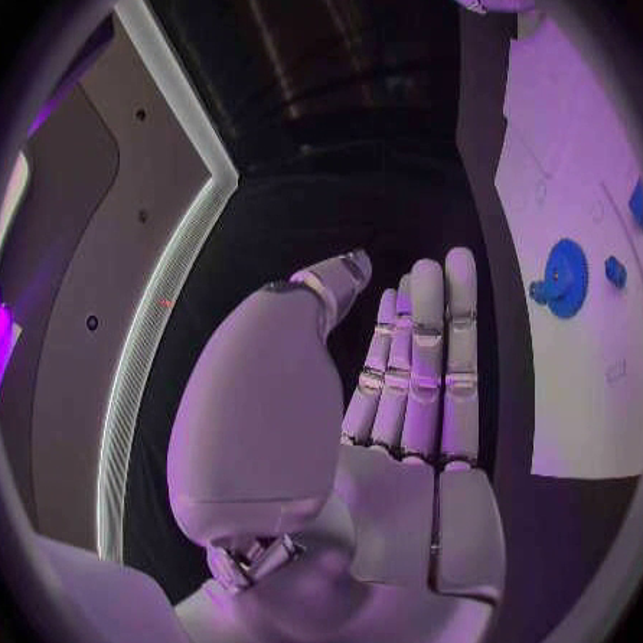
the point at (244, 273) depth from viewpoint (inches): 40.0
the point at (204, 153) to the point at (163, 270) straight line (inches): 34.7
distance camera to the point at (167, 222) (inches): 45.7
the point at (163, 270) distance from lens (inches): 45.4
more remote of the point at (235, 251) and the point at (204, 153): point at (204, 153)
